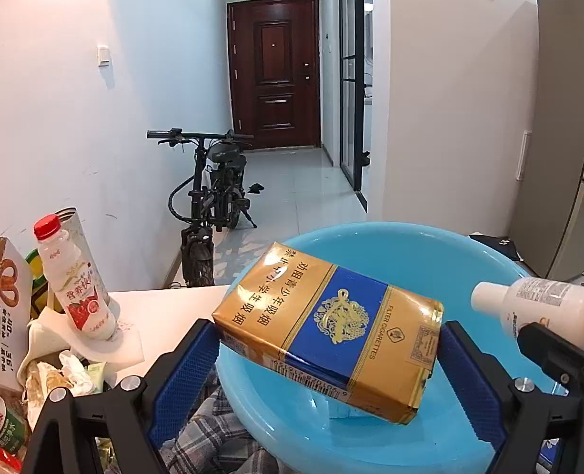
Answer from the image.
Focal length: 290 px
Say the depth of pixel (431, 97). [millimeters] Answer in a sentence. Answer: Looking through the camera, pixel (431, 97) is about 1216 millimeters away.
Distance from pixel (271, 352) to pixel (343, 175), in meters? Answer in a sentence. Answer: The estimated distance from pixel (271, 352) to pixel (343, 175) is 3.053 meters.
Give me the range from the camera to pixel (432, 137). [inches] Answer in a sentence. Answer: Pixel (432, 137) sits 52.1 inches from the camera.
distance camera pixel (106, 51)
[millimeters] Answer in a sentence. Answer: The distance from the camera to pixel (106, 51) is 870 millimeters.
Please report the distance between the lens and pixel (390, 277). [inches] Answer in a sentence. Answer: From where the picture was taken, pixel (390, 277) is about 13.6 inches away.
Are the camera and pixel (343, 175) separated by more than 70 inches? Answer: yes
